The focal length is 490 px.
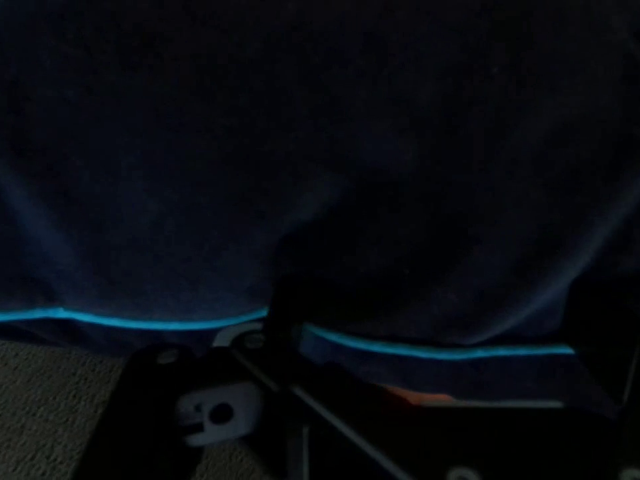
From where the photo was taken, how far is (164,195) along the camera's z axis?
0.140 meters

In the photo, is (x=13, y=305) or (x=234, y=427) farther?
(x=13, y=305)

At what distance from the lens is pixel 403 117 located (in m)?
0.135

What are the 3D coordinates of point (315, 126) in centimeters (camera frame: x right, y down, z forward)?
(-0.1, -3.2, 13.6)

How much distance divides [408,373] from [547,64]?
95 millimetres

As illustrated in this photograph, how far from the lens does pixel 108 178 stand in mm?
140

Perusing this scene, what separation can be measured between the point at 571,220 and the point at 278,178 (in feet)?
0.269

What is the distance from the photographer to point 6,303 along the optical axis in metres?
0.148

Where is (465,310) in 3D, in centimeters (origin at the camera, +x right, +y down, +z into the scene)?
(4.2, 2.0, 14.0)

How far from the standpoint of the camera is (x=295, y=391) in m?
0.090

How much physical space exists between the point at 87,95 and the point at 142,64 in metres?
0.018

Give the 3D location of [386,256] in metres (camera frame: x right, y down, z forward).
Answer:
(0.020, 0.005, 0.143)

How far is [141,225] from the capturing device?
0.141 meters

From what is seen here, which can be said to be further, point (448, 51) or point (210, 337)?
point (210, 337)

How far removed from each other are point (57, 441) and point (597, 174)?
23.7cm

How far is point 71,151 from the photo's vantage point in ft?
0.459

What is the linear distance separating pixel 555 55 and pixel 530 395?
9.9 cm

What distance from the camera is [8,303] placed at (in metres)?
0.148

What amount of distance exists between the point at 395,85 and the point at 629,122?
6.4cm

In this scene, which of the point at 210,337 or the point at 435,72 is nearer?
the point at 435,72

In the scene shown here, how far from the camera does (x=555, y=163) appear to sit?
13.3cm
